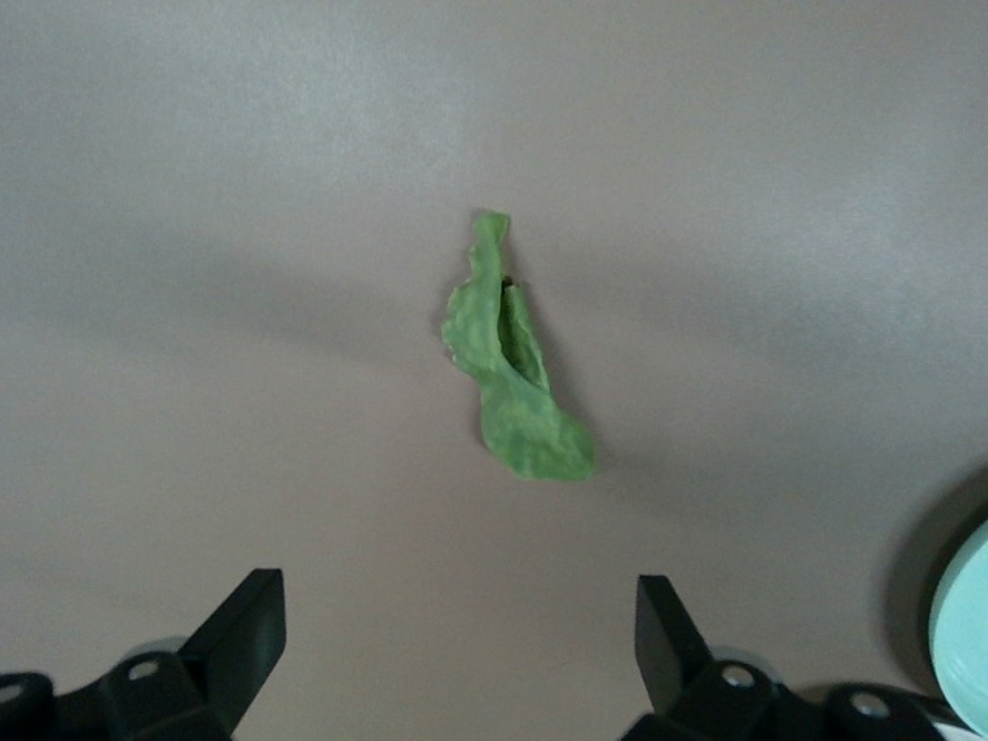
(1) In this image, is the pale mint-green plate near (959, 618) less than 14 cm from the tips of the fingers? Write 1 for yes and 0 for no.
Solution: 0
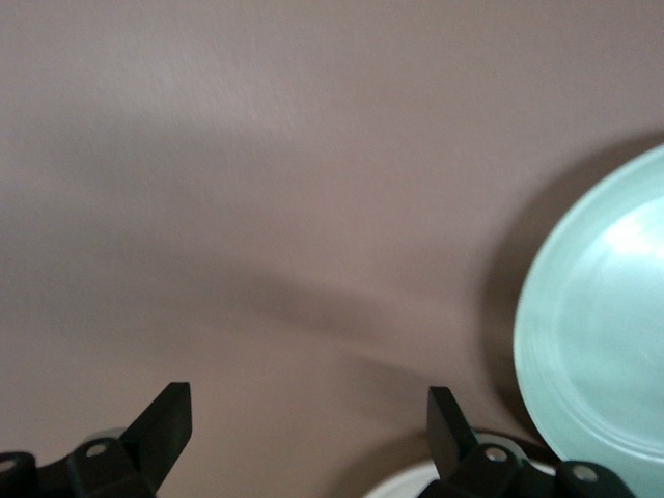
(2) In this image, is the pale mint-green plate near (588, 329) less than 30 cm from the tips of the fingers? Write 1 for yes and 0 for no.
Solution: 1
